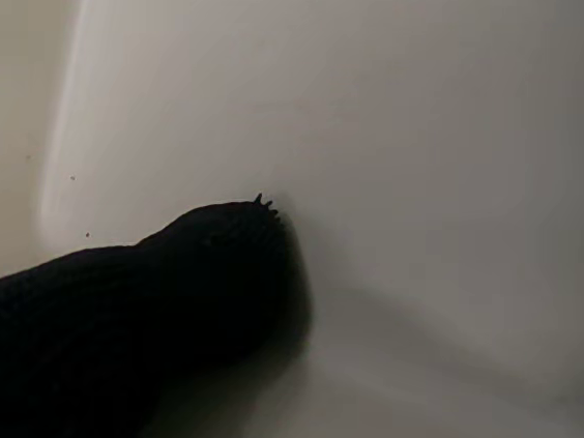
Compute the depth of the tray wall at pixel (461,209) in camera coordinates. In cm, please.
10.3 centimetres
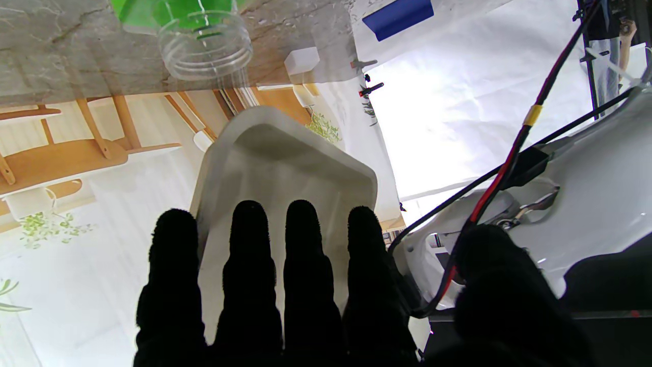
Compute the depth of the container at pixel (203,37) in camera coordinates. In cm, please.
13.1 centimetres
